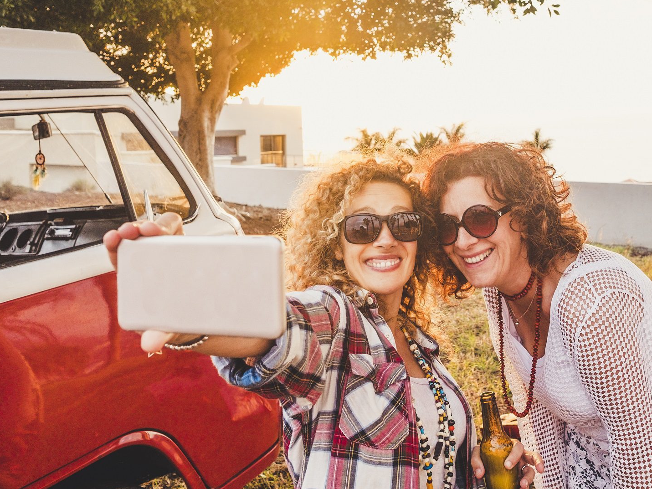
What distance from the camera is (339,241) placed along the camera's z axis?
77.0 inches

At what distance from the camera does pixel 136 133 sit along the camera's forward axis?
2.78 meters

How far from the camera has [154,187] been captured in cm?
303

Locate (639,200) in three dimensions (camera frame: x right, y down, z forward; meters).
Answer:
(6.52, -0.91, 12.32)

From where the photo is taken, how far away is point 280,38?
9384 mm

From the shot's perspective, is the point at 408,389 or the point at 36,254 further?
the point at 36,254

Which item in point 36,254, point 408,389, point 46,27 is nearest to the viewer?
point 408,389

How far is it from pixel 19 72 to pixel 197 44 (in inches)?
429

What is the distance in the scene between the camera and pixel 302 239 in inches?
80.7

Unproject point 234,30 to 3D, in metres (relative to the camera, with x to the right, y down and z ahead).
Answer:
(-1.36, -3.20, 9.16)

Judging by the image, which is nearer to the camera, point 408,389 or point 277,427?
point 408,389

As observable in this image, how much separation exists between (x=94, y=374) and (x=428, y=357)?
3.72 ft

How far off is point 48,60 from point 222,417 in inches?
62.4

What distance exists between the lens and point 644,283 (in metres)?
1.84

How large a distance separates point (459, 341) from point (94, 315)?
4.40 m

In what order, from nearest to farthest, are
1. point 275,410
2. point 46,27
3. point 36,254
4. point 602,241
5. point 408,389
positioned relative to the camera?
point 408,389 < point 36,254 < point 275,410 < point 46,27 < point 602,241

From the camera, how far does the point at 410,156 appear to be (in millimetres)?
2317

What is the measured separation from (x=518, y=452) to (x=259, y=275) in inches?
59.2

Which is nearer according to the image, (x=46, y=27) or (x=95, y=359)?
(x=95, y=359)

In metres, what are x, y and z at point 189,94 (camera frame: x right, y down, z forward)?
(-2.65, -2.92, 11.98)

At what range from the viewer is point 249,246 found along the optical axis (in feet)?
2.72

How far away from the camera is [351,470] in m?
1.52

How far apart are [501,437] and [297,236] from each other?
1.09m
